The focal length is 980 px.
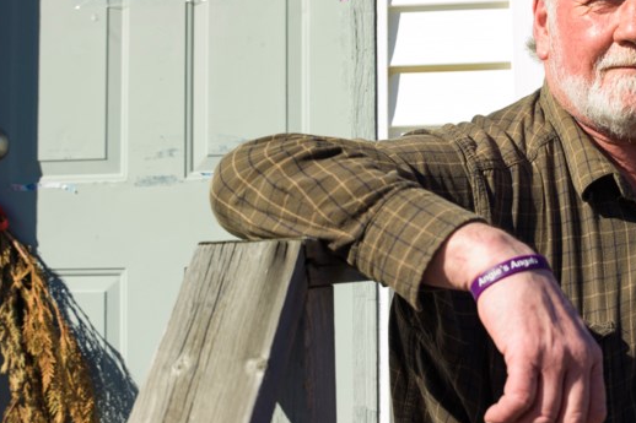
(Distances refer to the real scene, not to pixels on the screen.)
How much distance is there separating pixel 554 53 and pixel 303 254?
80 cm

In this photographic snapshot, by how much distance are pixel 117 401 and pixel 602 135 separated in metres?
1.60

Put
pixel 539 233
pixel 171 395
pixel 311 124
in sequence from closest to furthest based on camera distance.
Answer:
pixel 171 395 → pixel 539 233 → pixel 311 124

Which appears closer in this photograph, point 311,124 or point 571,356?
point 571,356

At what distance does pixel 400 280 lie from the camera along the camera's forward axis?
3.92 feet

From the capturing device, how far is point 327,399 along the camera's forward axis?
1202mm

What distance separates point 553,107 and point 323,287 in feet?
2.35

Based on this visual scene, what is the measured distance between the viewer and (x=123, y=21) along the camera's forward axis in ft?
9.11

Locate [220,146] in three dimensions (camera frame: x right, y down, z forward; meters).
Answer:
(-0.26, -0.18, 2.68)

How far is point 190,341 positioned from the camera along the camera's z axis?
1.06 m

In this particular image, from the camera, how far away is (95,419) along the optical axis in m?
2.68

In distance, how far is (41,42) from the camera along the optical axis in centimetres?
284

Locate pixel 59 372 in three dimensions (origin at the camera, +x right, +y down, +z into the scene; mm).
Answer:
(-667, 416, 2652)

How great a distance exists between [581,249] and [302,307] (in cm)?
62

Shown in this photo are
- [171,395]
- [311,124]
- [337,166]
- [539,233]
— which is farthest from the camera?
[311,124]

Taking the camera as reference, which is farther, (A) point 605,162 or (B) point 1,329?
(B) point 1,329

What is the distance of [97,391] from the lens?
2.73 metres

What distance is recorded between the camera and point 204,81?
2.71 meters

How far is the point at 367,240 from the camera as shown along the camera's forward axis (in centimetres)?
122

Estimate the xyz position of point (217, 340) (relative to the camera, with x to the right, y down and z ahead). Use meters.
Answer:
(-0.10, 0.13, 1.05)

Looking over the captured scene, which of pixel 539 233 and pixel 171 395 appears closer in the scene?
pixel 171 395

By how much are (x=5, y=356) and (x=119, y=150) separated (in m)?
0.61

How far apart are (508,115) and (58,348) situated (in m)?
1.46
